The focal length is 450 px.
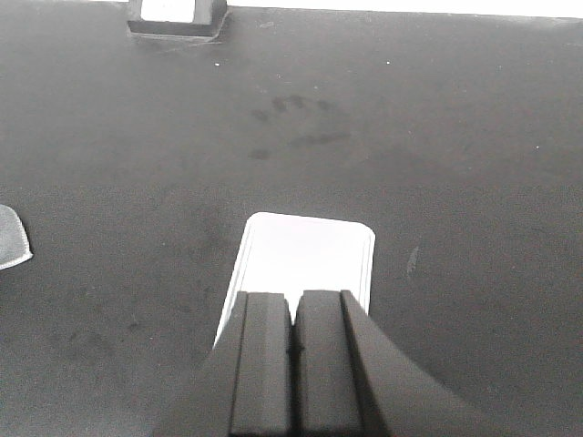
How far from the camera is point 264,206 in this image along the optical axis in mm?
537

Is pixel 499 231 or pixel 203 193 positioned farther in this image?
pixel 203 193

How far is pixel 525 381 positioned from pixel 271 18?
0.638 metres

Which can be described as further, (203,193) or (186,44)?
(186,44)

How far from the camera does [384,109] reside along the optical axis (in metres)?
0.617

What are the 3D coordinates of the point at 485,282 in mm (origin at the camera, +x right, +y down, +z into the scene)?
(198, 80, 462)

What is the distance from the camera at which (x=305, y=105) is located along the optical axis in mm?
632

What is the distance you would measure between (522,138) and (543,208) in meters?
0.106

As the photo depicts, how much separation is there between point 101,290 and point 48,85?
38.3 cm

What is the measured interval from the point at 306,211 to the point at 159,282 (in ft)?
0.596

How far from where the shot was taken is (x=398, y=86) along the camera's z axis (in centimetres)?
64.3

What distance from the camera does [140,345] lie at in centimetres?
45.0

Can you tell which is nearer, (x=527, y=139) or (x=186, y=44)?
(x=527, y=139)

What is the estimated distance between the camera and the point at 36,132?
63.4 centimetres

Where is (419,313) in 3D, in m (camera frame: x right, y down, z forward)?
(0.127, 0.109, 0.448)

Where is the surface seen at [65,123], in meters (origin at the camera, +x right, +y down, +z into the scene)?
(-0.320, -0.114, 0.641)

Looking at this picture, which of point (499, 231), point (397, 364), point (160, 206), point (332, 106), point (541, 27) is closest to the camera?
point (397, 364)

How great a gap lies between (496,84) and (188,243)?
471 mm

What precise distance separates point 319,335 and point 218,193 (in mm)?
469

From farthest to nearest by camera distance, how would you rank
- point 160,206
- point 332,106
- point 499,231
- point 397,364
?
point 332,106 → point 160,206 → point 499,231 → point 397,364

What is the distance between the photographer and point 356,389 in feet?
0.269

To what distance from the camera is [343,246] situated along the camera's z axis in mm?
495

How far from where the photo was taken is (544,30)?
0.693 m
